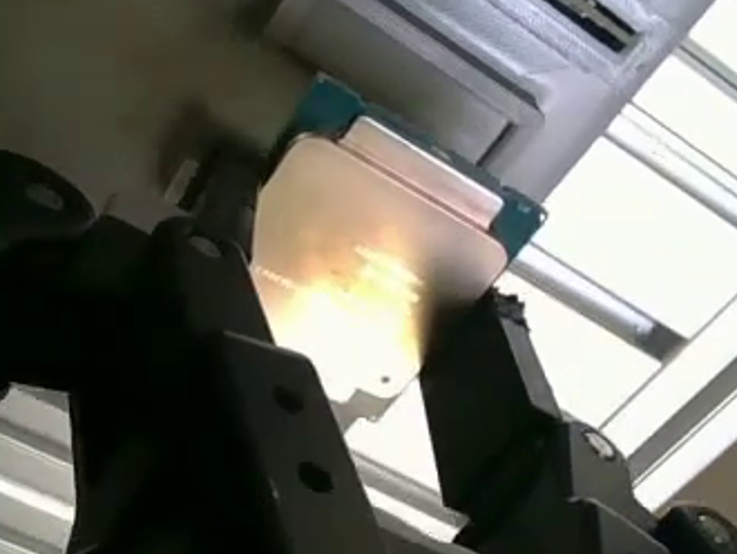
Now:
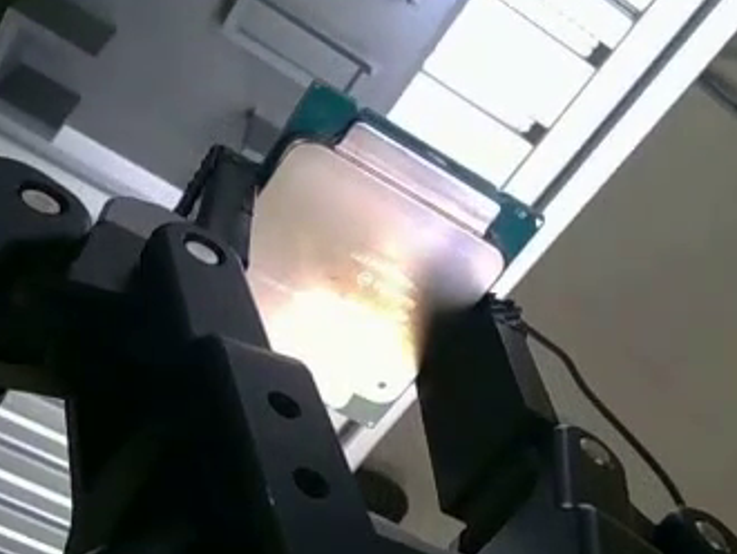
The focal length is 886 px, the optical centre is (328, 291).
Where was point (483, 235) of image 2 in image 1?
moved
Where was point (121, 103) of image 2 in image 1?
hidden
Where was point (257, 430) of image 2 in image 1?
on the gripper
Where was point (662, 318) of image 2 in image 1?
hidden
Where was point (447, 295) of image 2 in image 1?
moved
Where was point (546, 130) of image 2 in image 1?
[686, 341]
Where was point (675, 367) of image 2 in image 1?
hidden
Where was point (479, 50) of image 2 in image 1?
[588, 228]
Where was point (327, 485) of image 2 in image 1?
on the gripper
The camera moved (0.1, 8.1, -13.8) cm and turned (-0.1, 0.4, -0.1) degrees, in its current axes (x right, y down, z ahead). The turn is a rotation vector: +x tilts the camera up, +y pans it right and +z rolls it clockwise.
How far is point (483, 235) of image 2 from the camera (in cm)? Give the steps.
Match in image 1: it moved, so can't triangulate
Depth by eye ≈ 14.2 cm
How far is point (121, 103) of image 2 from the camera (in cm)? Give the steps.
Match in image 1: hidden, so can't triangulate
Depth by eye ≈ 35.6 cm
